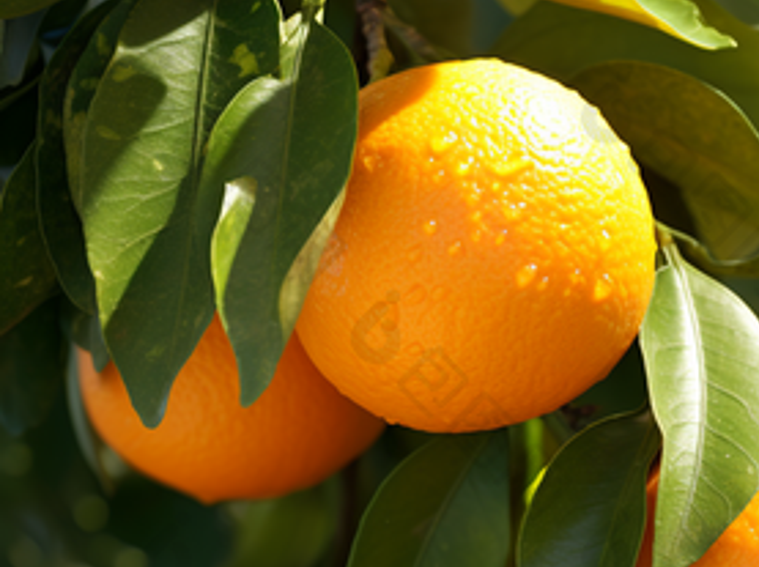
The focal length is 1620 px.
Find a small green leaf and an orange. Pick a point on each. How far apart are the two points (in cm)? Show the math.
Small green leaf: pixel (168, 160), depth ≈ 31.5 cm
Orange: pixel (480, 250), depth ≈ 31.3 cm
Offset across the image ≈ 6.3 cm
Depth offset = 31.5 − 31.3 = 0.2 cm
Distance = √(offset across the image² + depth offset²) = √(6.3² + 0.2²) = 6.3 cm
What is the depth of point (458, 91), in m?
0.326
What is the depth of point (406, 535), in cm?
36.2
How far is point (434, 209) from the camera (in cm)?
31.4
